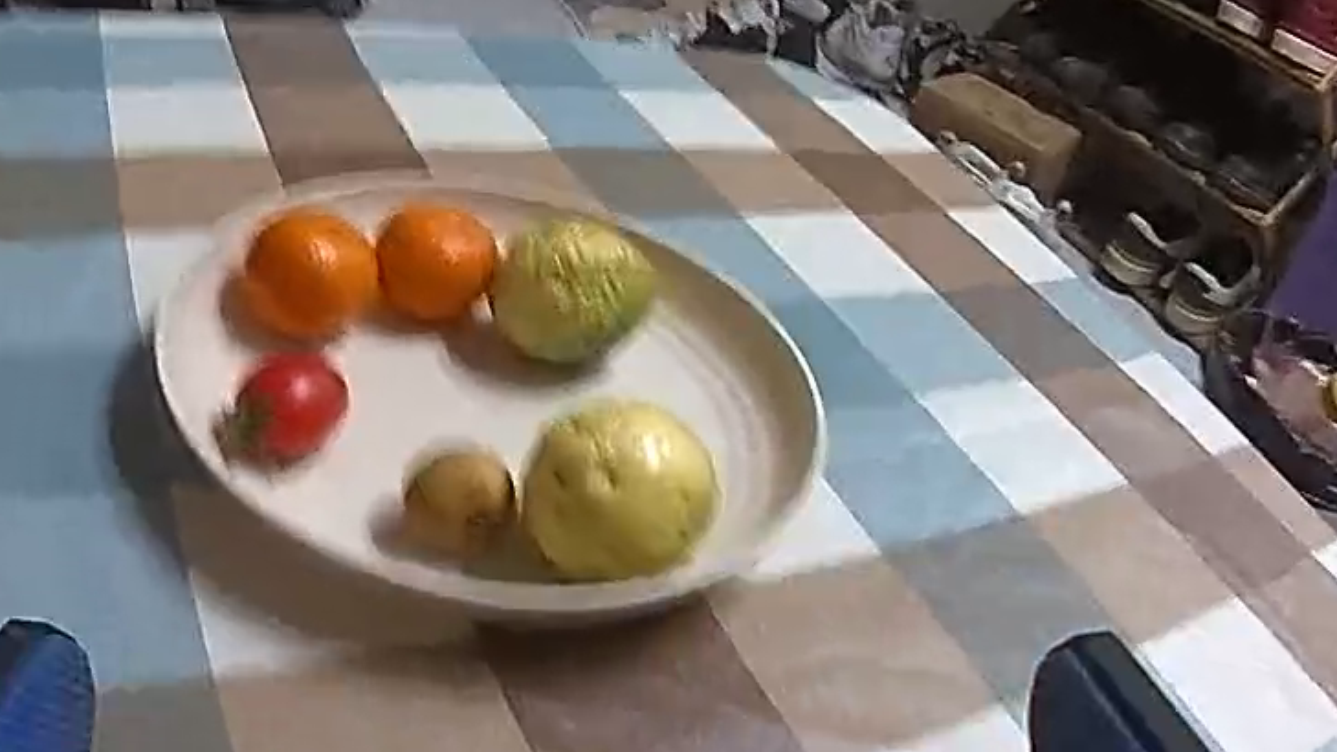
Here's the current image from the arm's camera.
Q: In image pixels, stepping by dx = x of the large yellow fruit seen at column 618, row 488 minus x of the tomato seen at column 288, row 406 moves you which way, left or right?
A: right
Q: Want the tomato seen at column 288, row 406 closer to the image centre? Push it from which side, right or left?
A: left
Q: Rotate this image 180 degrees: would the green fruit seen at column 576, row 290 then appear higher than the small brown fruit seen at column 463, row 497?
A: no
